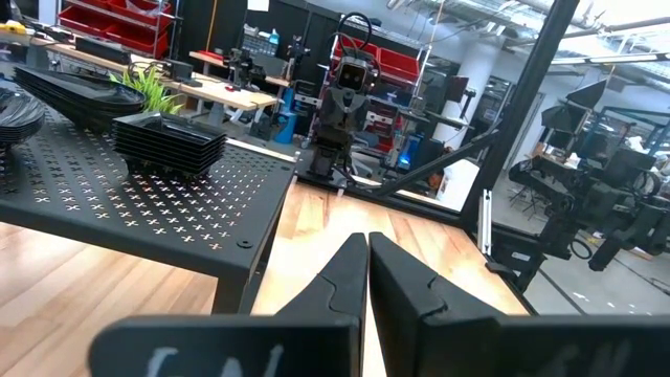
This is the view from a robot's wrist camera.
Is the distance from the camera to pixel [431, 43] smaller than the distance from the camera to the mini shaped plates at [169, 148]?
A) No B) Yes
A

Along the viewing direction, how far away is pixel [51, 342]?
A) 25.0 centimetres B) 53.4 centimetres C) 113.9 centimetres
A

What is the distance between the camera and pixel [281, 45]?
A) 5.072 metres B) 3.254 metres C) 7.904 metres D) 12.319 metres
B

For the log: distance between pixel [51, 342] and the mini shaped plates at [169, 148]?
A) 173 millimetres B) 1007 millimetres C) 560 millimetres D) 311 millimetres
A

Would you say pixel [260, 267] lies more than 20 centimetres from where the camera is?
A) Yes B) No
A

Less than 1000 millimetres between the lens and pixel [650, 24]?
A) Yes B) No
B

